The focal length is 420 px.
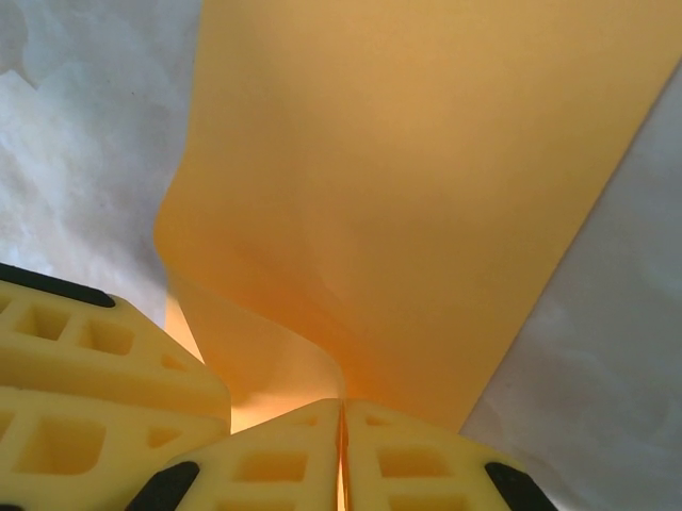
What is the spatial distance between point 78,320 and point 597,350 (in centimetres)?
9.8

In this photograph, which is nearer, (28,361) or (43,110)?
(28,361)

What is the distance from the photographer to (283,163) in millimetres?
99

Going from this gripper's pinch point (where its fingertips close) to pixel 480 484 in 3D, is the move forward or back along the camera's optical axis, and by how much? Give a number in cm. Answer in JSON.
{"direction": "back", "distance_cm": 3.6}

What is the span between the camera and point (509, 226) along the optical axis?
7.6 cm

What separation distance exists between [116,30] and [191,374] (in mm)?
101

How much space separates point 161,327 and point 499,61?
5.05 inches

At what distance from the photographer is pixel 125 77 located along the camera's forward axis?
0.122 meters

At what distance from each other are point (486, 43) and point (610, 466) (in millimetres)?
80

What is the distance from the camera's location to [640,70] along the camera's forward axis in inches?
2.39

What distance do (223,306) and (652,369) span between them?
102 millimetres

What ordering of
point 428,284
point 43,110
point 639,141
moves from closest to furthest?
point 639,141
point 428,284
point 43,110

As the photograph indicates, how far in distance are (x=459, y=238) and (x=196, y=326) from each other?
0.089m

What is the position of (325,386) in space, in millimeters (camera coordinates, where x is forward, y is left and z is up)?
(108, 4, -33)

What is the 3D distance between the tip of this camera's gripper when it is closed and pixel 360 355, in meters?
0.015

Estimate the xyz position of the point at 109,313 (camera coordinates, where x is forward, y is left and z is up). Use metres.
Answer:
(0.090, 0.050, -0.012)

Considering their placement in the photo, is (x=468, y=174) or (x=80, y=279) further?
(x=80, y=279)

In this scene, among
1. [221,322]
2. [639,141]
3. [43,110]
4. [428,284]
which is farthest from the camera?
[43,110]

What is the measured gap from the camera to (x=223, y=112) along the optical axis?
4.14 inches

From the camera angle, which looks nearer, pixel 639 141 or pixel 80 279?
pixel 639 141

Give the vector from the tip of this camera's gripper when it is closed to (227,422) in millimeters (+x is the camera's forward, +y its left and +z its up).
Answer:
(-5, 25, 1)

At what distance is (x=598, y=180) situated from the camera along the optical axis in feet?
0.220

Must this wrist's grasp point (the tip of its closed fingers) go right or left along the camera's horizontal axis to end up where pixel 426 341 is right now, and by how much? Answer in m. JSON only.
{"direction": "right", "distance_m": 0.018}

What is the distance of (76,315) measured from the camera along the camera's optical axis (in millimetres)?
84

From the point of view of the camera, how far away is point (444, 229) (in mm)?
82

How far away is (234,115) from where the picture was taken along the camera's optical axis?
0.103 m

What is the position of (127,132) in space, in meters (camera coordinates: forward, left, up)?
(0.128, 0.066, 0.039)
